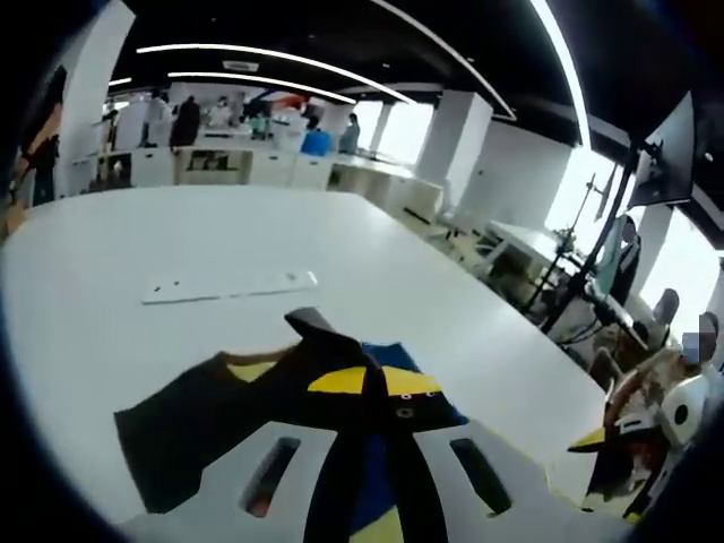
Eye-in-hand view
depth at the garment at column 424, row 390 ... 3.6 in
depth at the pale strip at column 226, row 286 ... 12.4 in
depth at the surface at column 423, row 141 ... 171.8 in
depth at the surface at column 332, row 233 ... 23.3 in
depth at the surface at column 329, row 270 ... 17.4 in
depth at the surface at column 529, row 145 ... 128.8 in
